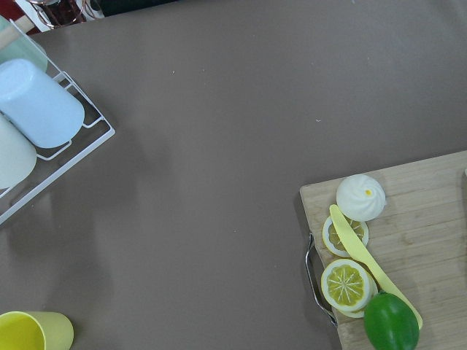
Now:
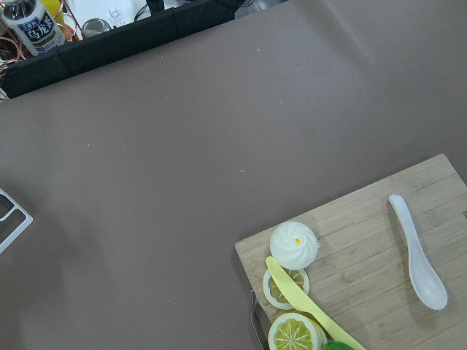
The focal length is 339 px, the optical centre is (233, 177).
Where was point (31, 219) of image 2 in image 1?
[114, 131]
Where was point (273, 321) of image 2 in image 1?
[328, 264]
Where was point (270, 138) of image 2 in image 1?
[351, 93]
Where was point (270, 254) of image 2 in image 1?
[334, 203]
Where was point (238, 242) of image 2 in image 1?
[304, 186]
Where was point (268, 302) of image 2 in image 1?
[325, 247]
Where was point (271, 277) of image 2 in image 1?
[332, 224]
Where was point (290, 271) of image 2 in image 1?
[351, 222]
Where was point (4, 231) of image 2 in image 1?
[89, 138]
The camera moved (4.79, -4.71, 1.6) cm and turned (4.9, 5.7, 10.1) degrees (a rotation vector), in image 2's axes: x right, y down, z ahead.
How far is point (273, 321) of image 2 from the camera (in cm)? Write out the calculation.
Match in image 1: (328, 264)
Lens distortion: small
Without the rotation = (328, 264) rotated by (-4.9, -5.7, -10.1) degrees = (311, 278)
Disparity in y = 278 − 321 = -43 px
Pixels from centre = 278 − 177 = 101 px
Depth = (focal length × move down − pixels from centre × move ahead) / disparity = (339 × (-4.71) − 101 × 1.6) / (-43) = (-1596.69 − 161.6) / (-43) = -1758.29 / (-43) = 40.9 cm
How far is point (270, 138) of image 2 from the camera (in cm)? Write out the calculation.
Match in image 1: (351, 93)
Lens distortion: small
Without the rotation = (351, 93) rotated by (-4.9, -5.7, -10.1) degrees = (299, 109)
Disparity in x = 299 − 270 = 29 px
Pixels from centre = 299 − 233 = 66 px
Depth = (focal length × move right − pixels from centre × move ahead) / disparity = (339 × 4.79 − 66 × 1.6) / 29 = (1623.81 − 105.6) / 29 = 1518.21 / 29 = 52.4 cm
